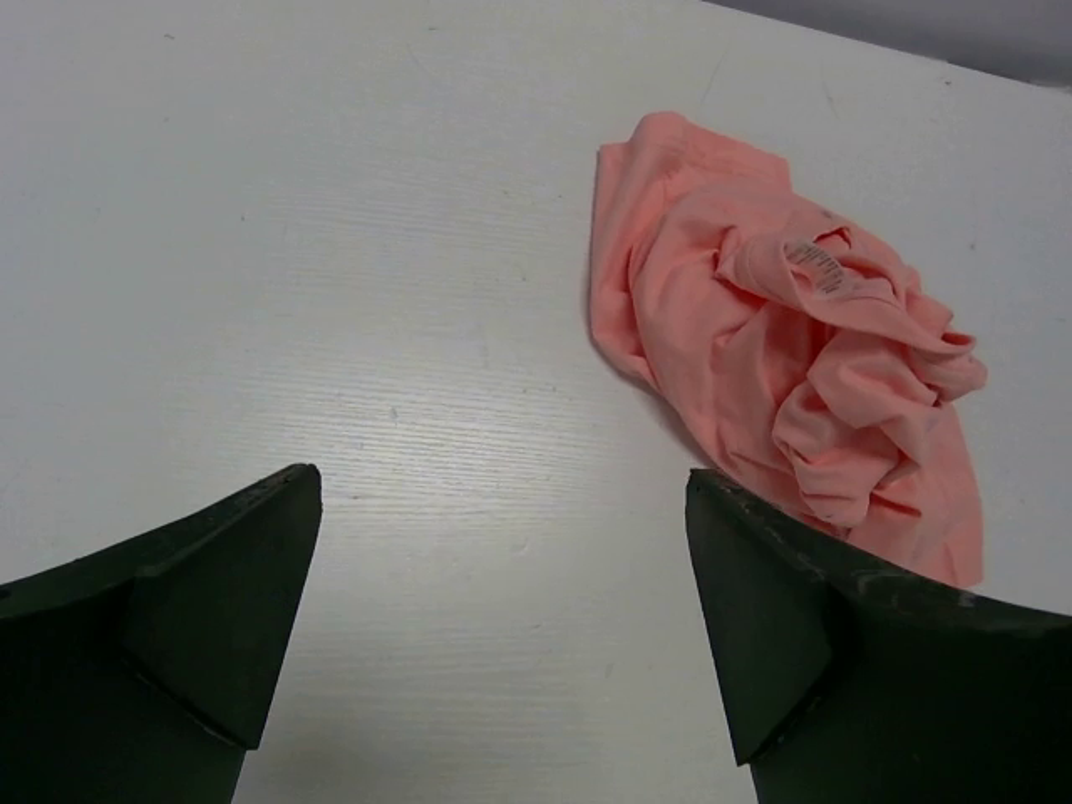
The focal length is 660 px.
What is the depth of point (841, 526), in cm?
38.7
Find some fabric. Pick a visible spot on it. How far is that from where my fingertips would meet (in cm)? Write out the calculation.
Where the fingertips would meet: at (499, 482), depth ≈ 14.9 cm
Fabric: at (801, 352), depth ≈ 37.0 cm
Forward = object depth - fingertip depth = 37.0 - 14.9 = 22.1 cm
Right of the fingertips ≈ 16.2 cm
Down from the fingertips ≈ -4.8 cm
Distance = sqrt(forward^2 + right^2 + down^2) = sqrt(22.1^2 + 16.2^2 + (-4.8)^2) = 27.8 cm
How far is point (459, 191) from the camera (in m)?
0.422
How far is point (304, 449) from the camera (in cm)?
36.0
